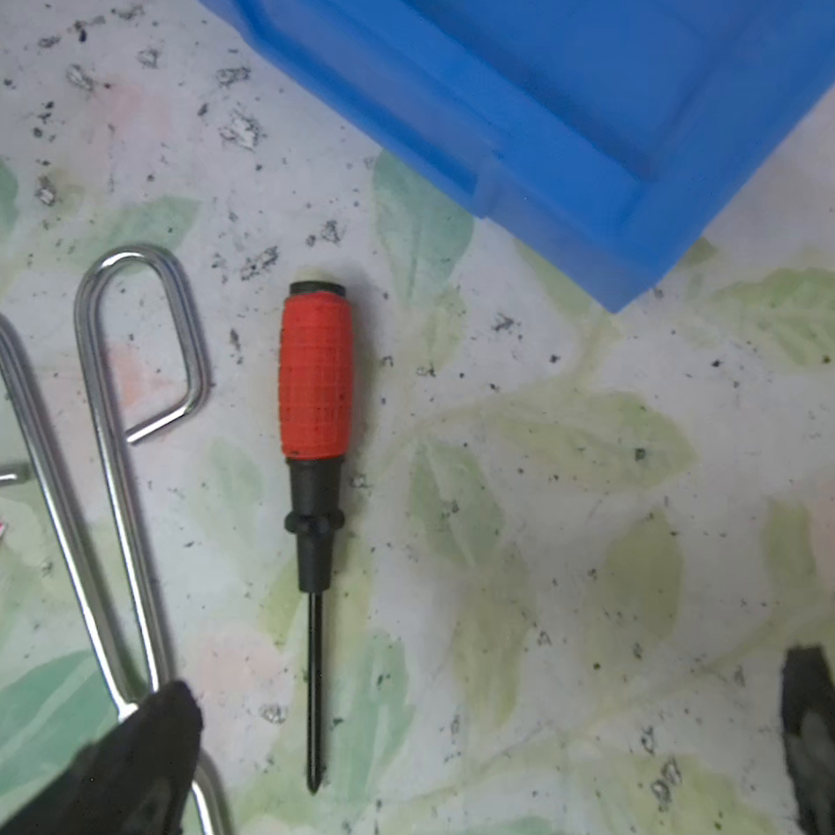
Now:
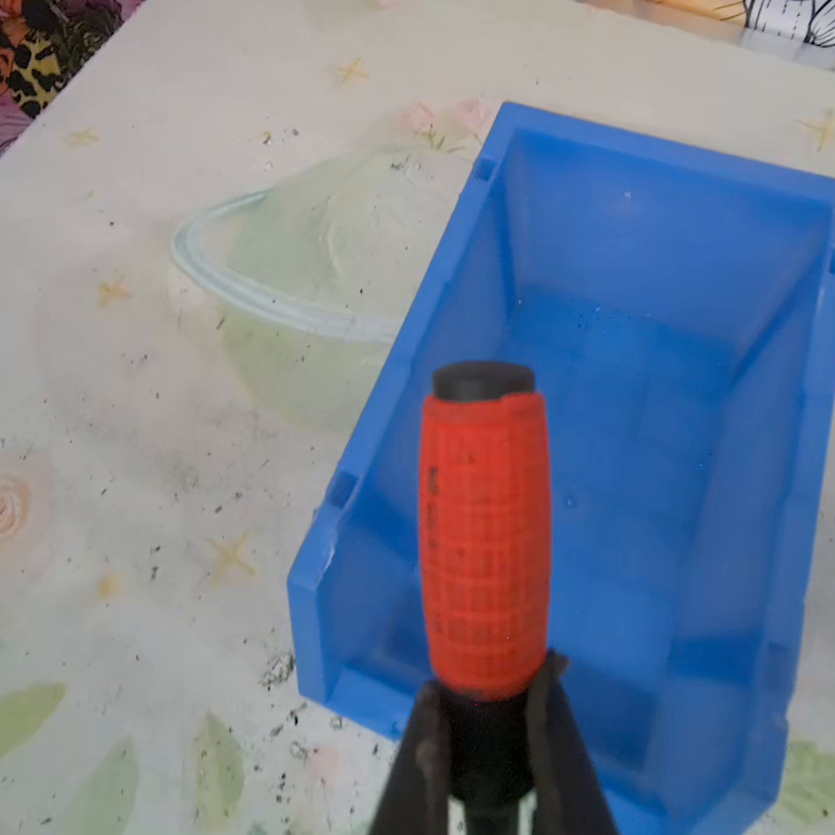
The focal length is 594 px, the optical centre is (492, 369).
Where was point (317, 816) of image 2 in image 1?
[94, 171]
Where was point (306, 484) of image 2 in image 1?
out of view
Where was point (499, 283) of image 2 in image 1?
out of view
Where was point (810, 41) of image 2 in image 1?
out of view
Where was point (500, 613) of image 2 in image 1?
moved
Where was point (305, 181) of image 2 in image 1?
out of view
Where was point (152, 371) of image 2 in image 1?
out of view
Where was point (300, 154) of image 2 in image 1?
out of view
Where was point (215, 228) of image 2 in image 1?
out of view
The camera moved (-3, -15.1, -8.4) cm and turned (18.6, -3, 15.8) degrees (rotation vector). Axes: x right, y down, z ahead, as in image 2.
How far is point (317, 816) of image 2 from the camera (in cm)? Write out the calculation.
In image 1: (94, 171)
Lens distortion: small, but non-square pixels can throw off triangulation
Estimated depth ≈ 26.4 cm
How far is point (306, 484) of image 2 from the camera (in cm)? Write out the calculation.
In image 1: out of view, so can't triangulate
Estimated depth ≈ 32.1 cm
